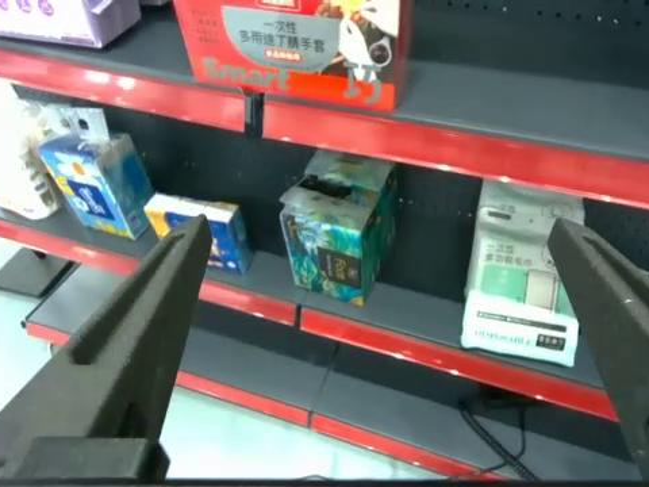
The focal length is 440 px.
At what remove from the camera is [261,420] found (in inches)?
43.44

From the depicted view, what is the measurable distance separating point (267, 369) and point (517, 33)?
0.814 metres

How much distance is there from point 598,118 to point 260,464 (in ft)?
3.239

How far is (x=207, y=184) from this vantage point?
0.978 metres

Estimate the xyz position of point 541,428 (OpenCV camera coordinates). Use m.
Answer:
(0.469, 0.398, 0.915)

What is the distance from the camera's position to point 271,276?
0.784m

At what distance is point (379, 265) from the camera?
0.770 metres

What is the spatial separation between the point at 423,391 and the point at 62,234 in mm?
813

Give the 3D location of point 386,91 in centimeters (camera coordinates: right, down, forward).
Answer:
(6.2, -15.1, 43.6)

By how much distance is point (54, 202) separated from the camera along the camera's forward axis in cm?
91.6

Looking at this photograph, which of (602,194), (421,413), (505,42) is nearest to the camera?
(602,194)

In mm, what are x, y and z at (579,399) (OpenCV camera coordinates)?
(384, 235, 634)

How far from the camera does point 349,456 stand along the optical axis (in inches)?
40.45

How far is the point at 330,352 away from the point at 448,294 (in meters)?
0.392

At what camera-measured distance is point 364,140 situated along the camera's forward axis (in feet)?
1.504

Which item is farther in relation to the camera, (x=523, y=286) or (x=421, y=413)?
(x=421, y=413)

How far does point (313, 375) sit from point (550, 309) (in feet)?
1.798

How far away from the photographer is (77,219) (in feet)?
2.954

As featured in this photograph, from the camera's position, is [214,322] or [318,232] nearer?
[318,232]

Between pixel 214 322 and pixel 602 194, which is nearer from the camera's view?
pixel 602 194

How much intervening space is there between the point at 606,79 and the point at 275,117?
0.374m

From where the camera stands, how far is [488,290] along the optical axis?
2.213 ft

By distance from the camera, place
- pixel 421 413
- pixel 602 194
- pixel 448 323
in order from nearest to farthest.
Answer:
1. pixel 602 194
2. pixel 448 323
3. pixel 421 413
